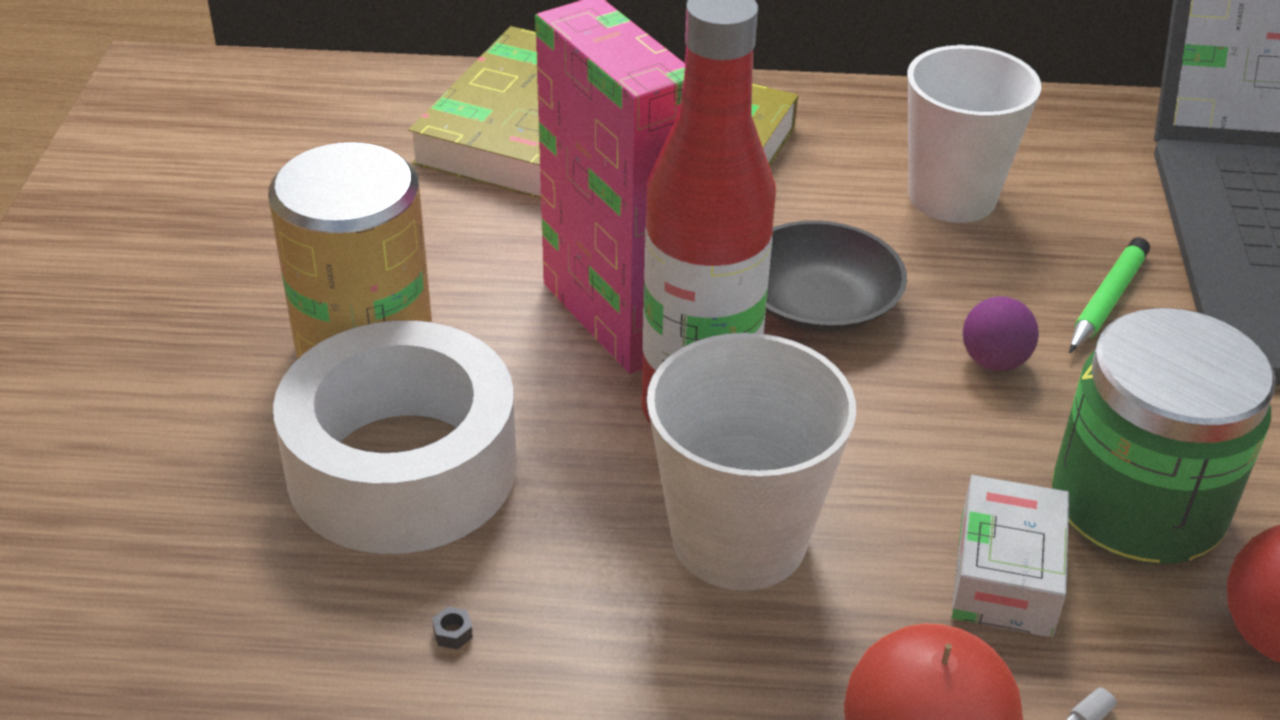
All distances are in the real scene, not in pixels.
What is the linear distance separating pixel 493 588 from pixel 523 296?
0.21 m

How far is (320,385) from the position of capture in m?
0.74

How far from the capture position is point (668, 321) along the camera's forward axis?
0.73m

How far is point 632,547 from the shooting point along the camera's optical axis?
728mm

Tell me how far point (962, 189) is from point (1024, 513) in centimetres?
26.3

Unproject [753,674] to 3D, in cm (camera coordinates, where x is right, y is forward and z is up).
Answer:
(5.0, 67.4, -13.8)

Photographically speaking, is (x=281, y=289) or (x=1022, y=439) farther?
(x=281, y=289)

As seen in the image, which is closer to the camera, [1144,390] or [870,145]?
[1144,390]

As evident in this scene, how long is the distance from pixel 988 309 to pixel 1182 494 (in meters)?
0.16

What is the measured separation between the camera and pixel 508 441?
2.403 feet

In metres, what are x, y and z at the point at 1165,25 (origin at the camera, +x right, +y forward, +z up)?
(0.435, 1.271, 0.277)

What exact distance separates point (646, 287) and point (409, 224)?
12.2 cm

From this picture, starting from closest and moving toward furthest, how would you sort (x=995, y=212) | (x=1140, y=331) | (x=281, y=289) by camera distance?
(x=1140, y=331) → (x=281, y=289) → (x=995, y=212)

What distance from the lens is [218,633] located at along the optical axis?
2.249 ft

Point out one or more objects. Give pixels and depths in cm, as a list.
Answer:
- cup [747,428]: 73.3 cm

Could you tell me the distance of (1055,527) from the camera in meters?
0.70

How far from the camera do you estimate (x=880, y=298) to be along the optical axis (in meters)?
0.86

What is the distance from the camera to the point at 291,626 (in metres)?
0.69
